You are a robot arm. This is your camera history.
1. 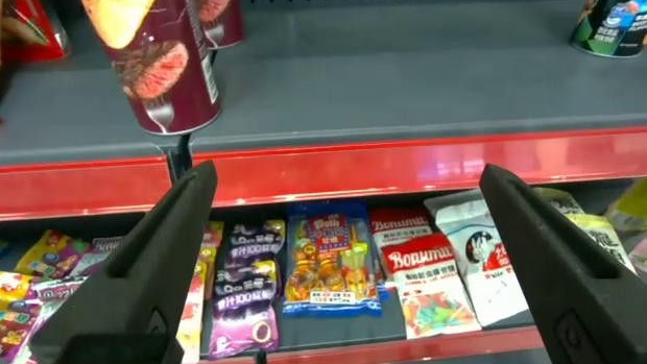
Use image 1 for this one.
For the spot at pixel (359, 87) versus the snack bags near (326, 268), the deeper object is the snack bags near (326, 268).
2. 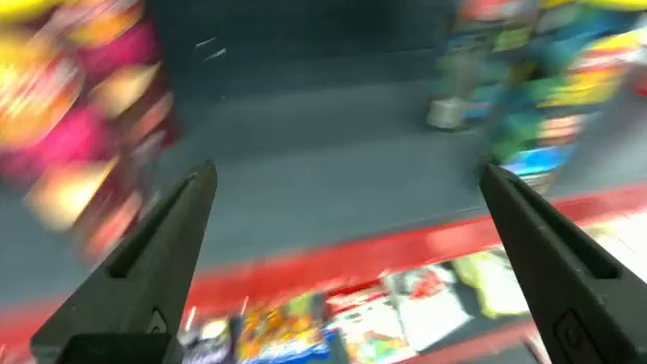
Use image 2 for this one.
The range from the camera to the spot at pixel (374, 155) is 42 centimeters.
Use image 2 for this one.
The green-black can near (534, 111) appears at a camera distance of 31 centimeters.
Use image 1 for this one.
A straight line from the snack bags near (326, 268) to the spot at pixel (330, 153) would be 39 centimeters long.
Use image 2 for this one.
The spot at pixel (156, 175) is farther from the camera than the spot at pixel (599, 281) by 30 centimeters.
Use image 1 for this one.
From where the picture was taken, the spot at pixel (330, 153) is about 25 centimeters away.
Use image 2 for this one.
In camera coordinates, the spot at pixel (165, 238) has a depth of 9 centimeters.
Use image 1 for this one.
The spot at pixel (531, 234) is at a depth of 9 centimeters.
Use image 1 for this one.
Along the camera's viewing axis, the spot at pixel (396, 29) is 41 centimeters out.
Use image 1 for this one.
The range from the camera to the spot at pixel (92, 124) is 27 centimeters.
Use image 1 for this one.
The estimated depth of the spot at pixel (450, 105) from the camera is 28 centimeters.
